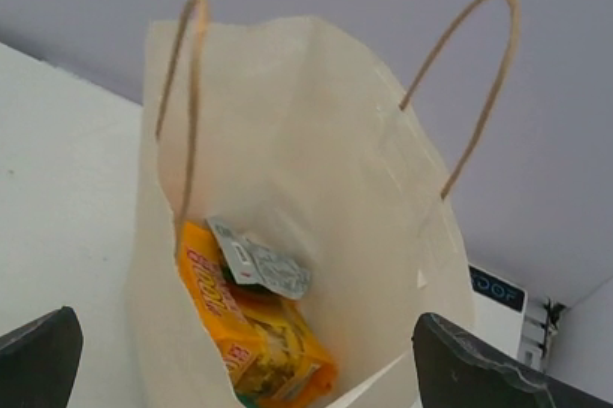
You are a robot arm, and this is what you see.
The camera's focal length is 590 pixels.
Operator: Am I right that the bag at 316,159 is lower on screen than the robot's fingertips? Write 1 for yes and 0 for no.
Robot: 0.
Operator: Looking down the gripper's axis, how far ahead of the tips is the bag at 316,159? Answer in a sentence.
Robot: The approach-axis offset between the TCP and the bag at 316,159 is 27.2 centimeters.
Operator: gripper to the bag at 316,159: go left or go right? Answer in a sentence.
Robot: To grasp the bag at 316,159, the jaws have to slide right.
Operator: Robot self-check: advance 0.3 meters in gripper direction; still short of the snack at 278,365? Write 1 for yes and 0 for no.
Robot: 0
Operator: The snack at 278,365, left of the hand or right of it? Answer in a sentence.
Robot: With the gripper as reference, the snack at 278,365 sits to the right.
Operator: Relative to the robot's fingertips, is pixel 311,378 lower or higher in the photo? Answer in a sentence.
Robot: Pixel 311,378 is lower in the photo.
